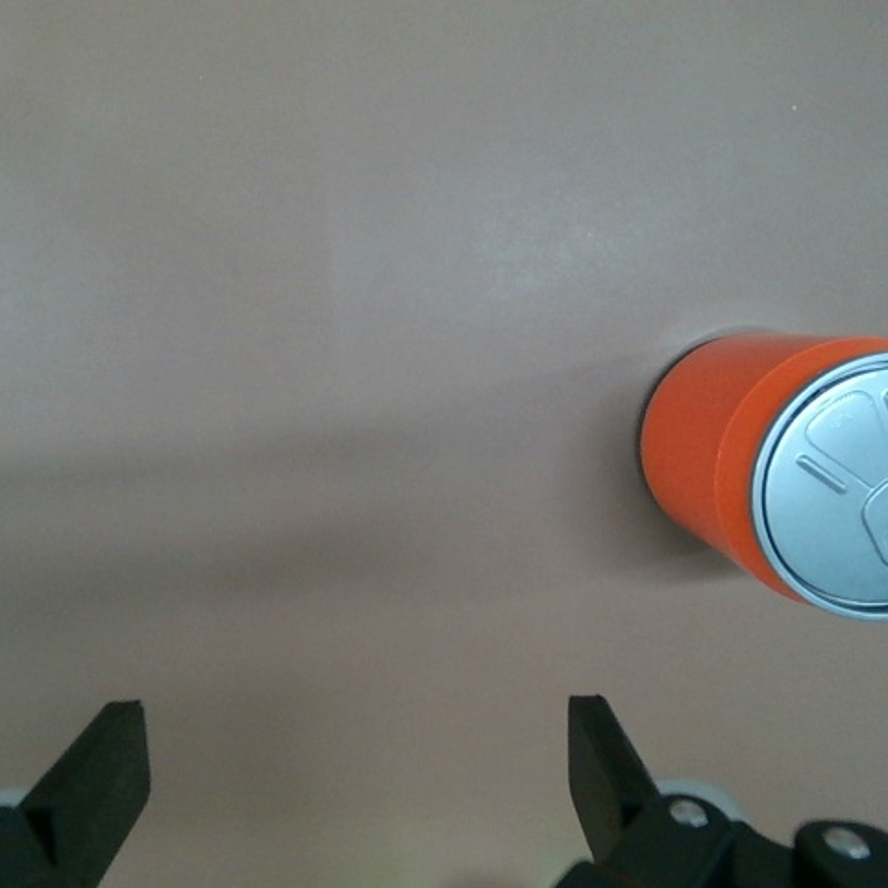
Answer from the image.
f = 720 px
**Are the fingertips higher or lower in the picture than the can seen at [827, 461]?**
lower

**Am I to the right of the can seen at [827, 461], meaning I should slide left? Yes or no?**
no

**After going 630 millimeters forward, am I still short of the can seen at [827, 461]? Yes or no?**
no

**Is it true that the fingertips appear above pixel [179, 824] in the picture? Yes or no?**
yes

